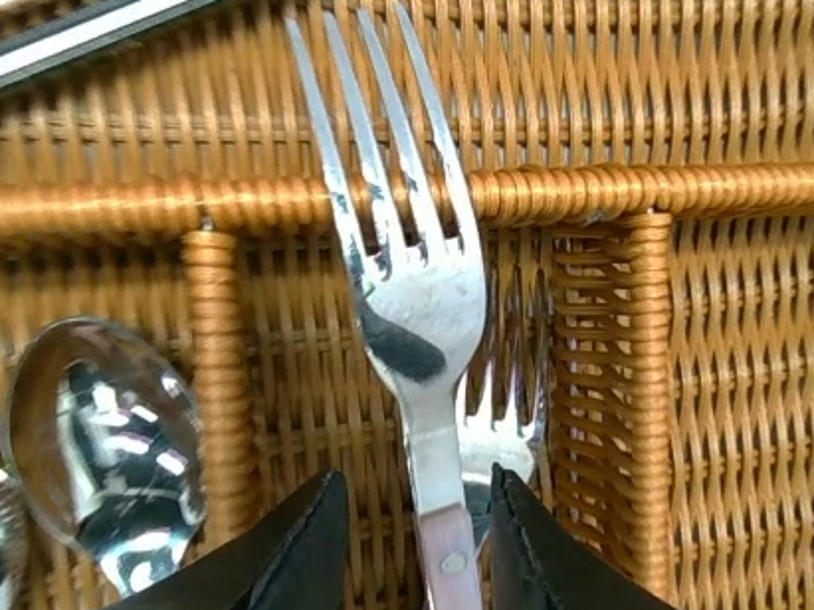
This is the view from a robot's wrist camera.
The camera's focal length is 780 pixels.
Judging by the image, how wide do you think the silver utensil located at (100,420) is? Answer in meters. Just about 0.051 m.
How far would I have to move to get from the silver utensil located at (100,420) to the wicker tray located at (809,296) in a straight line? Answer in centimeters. I get 19.2 cm.
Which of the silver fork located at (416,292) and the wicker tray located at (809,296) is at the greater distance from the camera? Farther: the wicker tray
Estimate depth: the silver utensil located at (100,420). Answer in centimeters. About 15.5 cm.
